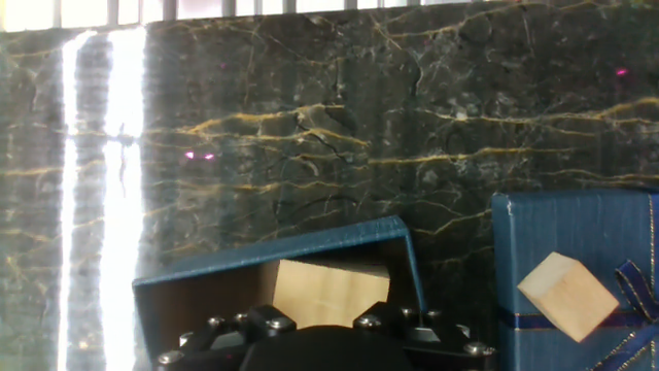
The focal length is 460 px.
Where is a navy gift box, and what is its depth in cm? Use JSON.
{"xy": [587, 225], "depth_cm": 25.8}
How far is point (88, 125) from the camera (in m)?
0.311
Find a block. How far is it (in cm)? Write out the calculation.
Location: (563, 290)
Edge pixels: (546, 317), (590, 273)
Span in the image = √((590 − 546)² + (317 − 273)²) = 62 px
Actual span ≈ 3.0 cm
Depth = focal length × actual span ÷ span in the image = 460 × 3.0 ÷ 62 = 22.3 cm
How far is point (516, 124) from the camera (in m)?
0.290
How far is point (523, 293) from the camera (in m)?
0.261
